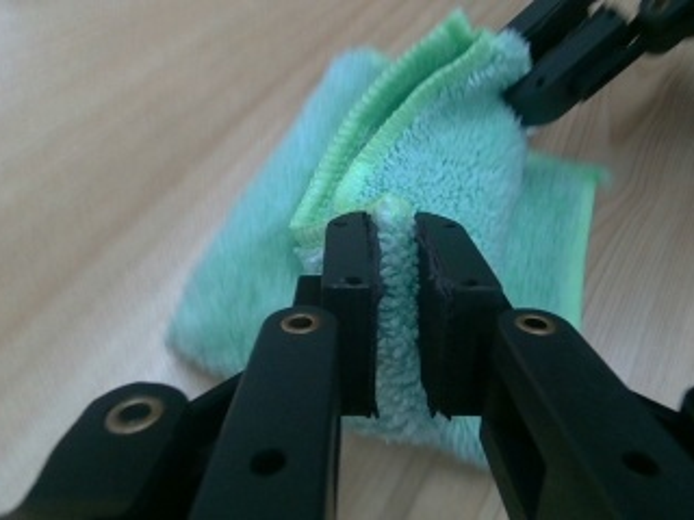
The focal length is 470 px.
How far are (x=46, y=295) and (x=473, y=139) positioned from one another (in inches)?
5.64

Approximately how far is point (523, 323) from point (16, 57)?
204 mm

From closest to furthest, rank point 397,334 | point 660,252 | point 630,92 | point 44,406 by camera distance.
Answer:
point 397,334
point 44,406
point 660,252
point 630,92

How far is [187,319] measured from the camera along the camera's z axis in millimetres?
142

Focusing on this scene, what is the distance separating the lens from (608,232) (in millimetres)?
189

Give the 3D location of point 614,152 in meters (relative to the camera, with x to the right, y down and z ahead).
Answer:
(0.122, -0.049, 0.209)

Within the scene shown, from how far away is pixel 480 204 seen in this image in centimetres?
14.5

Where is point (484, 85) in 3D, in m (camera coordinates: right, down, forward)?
(0.046, -0.058, 0.155)

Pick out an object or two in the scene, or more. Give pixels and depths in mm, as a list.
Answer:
- green towel [421, 139]: 150 mm

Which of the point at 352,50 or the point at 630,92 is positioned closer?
the point at 352,50

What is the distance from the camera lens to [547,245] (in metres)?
0.175

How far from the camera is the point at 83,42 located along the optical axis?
0.613 ft

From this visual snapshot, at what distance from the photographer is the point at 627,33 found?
14.5cm

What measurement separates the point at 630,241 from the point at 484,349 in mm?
144

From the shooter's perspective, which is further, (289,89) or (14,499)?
(289,89)

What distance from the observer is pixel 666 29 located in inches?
5.48

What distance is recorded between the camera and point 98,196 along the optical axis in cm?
16.0

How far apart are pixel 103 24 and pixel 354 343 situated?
18.5 centimetres
